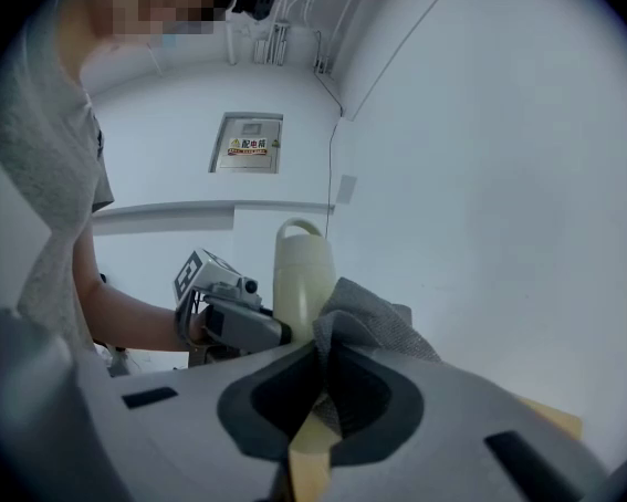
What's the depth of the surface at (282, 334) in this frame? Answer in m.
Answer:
0.104
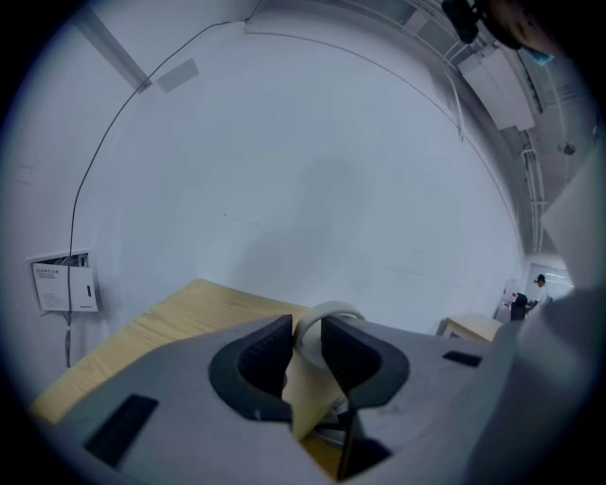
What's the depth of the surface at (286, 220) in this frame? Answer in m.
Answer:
0.462
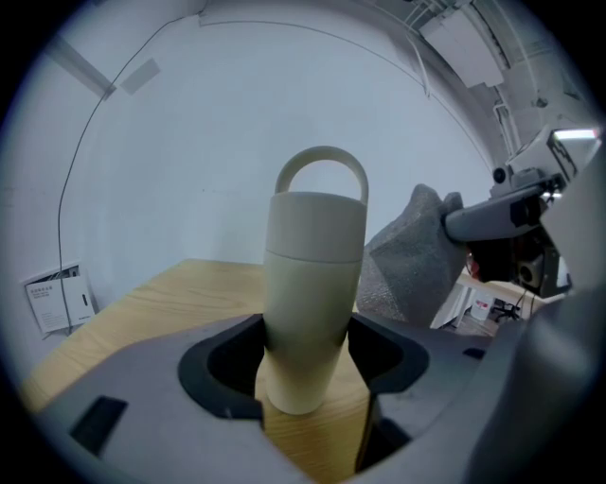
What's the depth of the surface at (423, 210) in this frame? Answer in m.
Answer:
0.097
